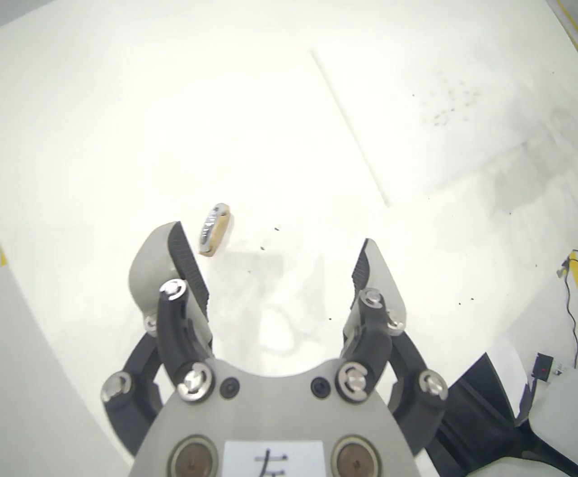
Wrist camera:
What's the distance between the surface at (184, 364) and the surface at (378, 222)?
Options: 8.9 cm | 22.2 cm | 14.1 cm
22.2 cm
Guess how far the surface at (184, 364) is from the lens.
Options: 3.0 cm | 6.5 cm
6.5 cm
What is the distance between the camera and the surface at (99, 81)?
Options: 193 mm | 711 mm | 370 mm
193 mm
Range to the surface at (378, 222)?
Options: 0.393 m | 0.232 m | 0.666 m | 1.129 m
0.232 m
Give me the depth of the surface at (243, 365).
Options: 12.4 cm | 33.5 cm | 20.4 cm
20.4 cm
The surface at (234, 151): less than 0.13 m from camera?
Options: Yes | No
No
